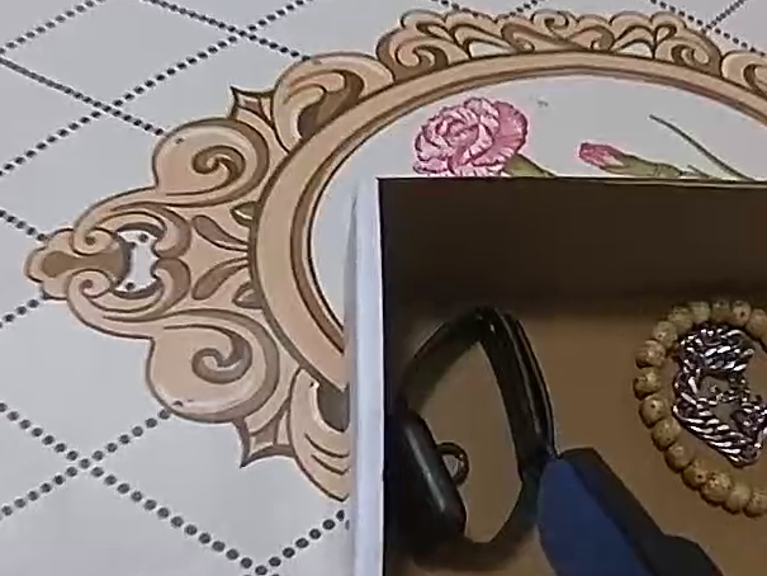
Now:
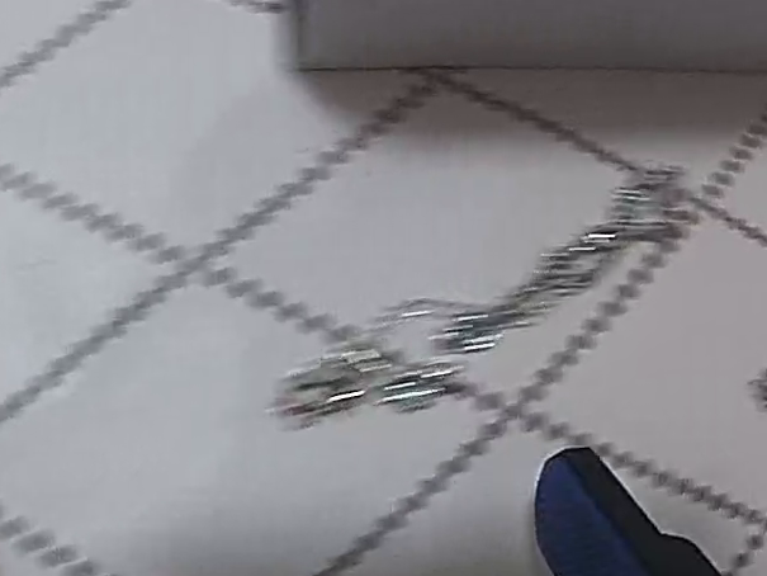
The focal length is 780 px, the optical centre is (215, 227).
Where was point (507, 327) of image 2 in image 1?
out of view
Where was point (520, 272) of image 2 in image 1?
out of view
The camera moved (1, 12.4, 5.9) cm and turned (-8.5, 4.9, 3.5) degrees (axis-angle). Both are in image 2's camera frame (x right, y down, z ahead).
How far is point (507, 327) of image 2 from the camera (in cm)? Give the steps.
In image 1: out of view, so can't triangulate
Depth by eye ≈ 13.5 cm
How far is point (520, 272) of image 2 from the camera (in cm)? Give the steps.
In image 1: out of view, so can't triangulate
Depth by eye ≈ 13.8 cm
